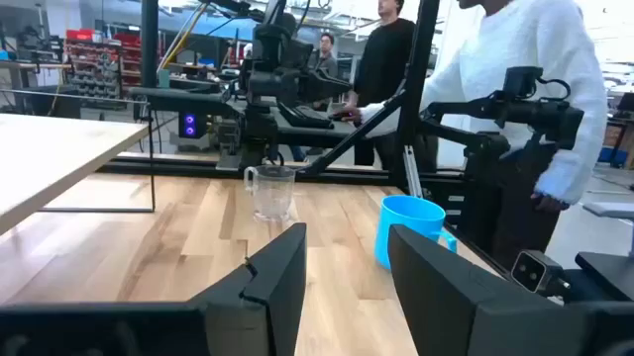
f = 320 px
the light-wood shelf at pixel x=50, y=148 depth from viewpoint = 35.6 cm.
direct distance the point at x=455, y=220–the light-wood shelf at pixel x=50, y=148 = 104.6 cm.
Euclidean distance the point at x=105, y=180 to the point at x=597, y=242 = 280.5 cm.
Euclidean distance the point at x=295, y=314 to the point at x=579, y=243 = 270.5 cm.
